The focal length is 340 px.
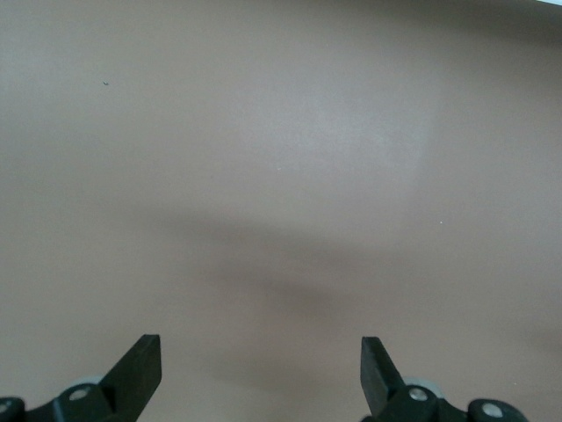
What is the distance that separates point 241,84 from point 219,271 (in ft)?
0.979

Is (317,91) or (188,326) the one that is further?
(188,326)

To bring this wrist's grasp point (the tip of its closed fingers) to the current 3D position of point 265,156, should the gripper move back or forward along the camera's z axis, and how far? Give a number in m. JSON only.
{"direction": "forward", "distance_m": 0.369}

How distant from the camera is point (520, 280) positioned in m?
0.544

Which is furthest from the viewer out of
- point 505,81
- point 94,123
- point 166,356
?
point 166,356

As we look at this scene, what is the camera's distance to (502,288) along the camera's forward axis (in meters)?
0.547

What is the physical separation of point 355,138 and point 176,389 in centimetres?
52.7

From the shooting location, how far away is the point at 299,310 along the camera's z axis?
0.568 meters

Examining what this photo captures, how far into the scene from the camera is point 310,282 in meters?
0.560

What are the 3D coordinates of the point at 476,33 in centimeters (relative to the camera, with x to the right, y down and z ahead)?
(28.1, -26.4, 49.3)

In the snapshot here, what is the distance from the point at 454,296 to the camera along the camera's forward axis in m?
0.552

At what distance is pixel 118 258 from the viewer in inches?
22.37

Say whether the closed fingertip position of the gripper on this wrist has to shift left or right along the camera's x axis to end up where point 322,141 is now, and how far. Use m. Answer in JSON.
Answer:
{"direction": "right", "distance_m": 0.070}

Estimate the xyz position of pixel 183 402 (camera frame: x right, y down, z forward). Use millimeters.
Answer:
(-180, 334, 602)

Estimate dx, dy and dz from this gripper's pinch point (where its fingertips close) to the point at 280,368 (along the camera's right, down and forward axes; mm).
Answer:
(5, 203, 420)

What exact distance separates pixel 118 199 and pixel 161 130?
0.134 metres

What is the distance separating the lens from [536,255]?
536 millimetres

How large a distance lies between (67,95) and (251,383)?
0.565 metres

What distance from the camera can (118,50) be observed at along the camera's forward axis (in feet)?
1.706

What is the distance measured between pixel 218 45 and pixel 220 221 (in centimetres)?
27.0

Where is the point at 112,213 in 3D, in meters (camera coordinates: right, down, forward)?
(-0.281, -0.003, 0.558)

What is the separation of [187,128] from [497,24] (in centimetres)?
48.4

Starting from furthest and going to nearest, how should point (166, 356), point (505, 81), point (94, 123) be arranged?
point (166, 356), point (94, 123), point (505, 81)

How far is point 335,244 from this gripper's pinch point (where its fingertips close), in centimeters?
39.6

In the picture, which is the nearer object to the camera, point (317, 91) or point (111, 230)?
point (317, 91)

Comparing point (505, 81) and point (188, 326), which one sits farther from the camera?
point (188, 326)

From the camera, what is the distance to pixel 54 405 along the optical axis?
10.1 centimetres
